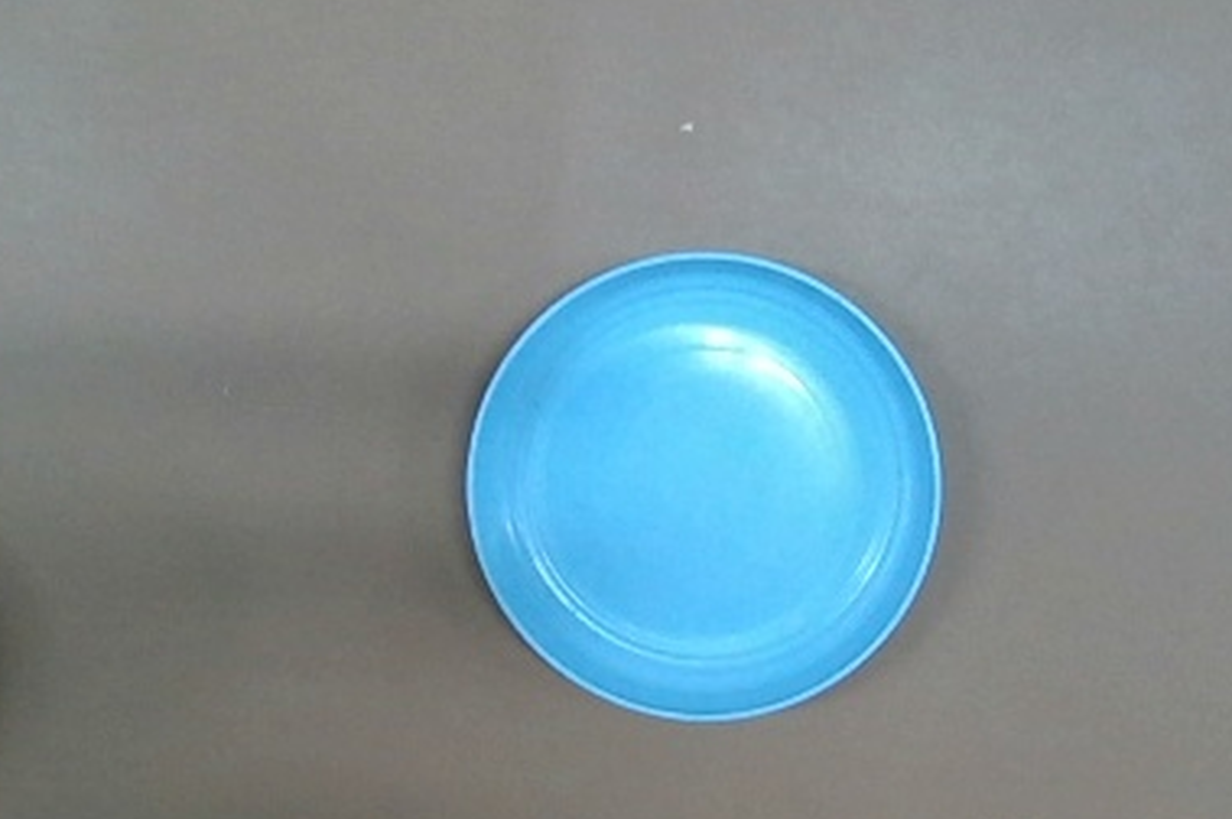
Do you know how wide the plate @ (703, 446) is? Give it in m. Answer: Somewhere near 0.20 m.
